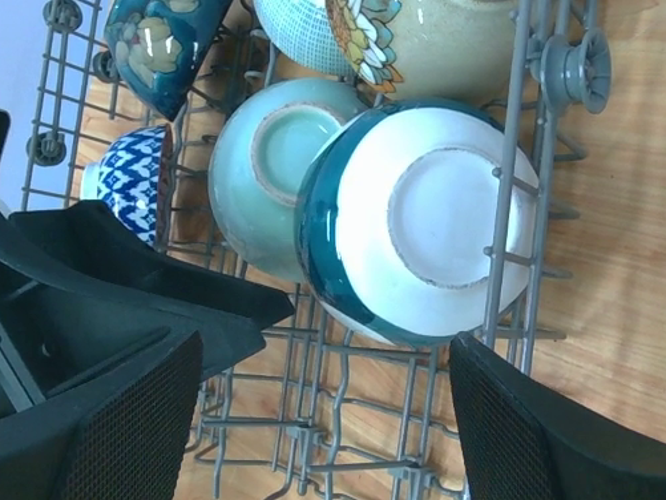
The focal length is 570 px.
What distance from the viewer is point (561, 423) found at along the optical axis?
0.276ft

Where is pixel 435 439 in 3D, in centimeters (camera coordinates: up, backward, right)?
(-10.4, -31.1, 5.7)

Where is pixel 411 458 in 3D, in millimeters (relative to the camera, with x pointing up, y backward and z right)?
(-113, -307, 43)

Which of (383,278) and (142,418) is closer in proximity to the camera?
(142,418)

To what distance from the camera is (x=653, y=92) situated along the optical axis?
26.2 centimetres

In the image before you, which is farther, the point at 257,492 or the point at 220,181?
the point at 257,492

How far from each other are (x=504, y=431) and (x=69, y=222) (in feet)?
0.810

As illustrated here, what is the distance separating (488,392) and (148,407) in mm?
64

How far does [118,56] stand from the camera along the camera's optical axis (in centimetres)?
40.2

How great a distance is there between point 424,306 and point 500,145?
72mm

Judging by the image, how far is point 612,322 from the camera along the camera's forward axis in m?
0.260

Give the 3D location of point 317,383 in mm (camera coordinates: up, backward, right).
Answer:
(-86, -366, -10)

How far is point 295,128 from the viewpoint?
0.928 ft

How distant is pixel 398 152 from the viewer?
225 millimetres

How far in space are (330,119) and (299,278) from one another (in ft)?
0.309

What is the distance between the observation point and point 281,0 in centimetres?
31.5

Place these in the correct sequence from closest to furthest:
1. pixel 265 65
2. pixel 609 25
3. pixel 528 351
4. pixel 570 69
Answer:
pixel 570 69
pixel 528 351
pixel 609 25
pixel 265 65

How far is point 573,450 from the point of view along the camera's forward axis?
0.072 meters

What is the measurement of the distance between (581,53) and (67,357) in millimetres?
218

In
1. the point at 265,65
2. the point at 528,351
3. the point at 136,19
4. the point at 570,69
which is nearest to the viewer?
the point at 570,69

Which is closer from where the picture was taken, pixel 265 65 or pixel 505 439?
pixel 505 439

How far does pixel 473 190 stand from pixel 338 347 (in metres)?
0.171

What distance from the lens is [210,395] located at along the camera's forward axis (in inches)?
17.47
